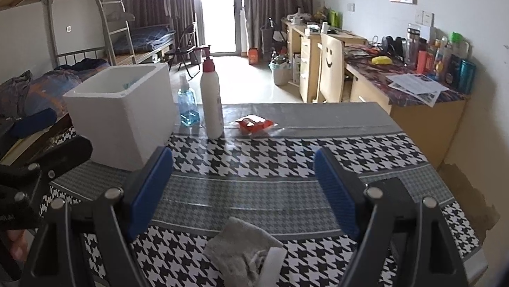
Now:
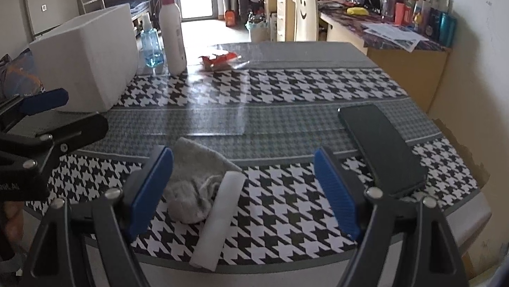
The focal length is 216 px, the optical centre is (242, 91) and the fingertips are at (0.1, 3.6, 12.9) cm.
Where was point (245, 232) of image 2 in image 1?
out of view
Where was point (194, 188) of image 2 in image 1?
[245, 263]
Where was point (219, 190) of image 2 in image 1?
[265, 262]
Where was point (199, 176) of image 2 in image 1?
[248, 251]
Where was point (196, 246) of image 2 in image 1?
out of view
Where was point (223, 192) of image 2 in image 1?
[268, 264]
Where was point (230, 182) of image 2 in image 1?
[274, 255]
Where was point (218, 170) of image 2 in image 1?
[263, 245]
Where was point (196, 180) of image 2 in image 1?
[246, 255]
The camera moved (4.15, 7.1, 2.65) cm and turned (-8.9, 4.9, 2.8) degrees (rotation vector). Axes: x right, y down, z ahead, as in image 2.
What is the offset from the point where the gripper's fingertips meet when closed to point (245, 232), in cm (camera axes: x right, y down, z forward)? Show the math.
Same point in image 1: out of view, so can't triangulate
Estimated depth ≈ 17.1 cm
Right of the camera ≈ 0.3 cm
Down from the camera ≈ 13.1 cm
From the fingertips = (right, down, depth) - fingertips = (0.3, 13.1, 17.1) - (0.1, 3.6, 12.9) = (0.2, 9.5, 4.2) cm
Would the fingertips close on that exact spot? no
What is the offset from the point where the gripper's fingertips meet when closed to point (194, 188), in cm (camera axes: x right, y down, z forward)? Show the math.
Same point in image 1: (245, 263)
Lens distortion: too large to triangulate
Estimated depth ≈ 19.6 cm
Right of the camera ≈ -4.8 cm
Down from the camera ≈ 9.7 cm
From the fingertips = (right, down, depth) - fingertips = (-4.8, 9.7, 19.6) - (0.1, 3.6, 12.9) = (-4.9, 6.1, 6.7) cm
Would the fingertips close on that exact spot? no
